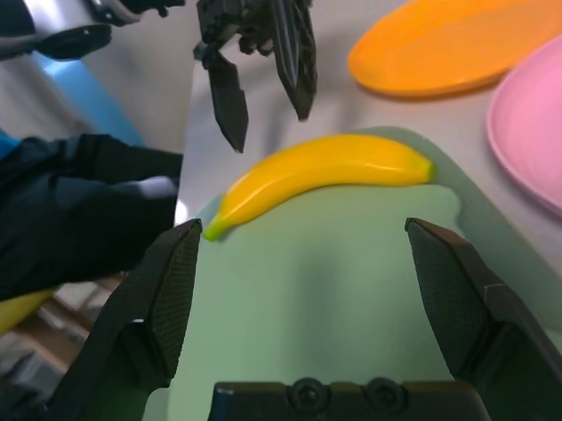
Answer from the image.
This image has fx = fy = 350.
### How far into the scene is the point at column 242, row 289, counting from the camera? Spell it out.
twenty-three centimetres

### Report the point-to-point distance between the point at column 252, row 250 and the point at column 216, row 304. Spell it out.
five centimetres

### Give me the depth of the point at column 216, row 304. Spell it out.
twenty-three centimetres

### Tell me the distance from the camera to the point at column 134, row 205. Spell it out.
fifty-one centimetres

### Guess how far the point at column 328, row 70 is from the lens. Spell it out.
forty centimetres

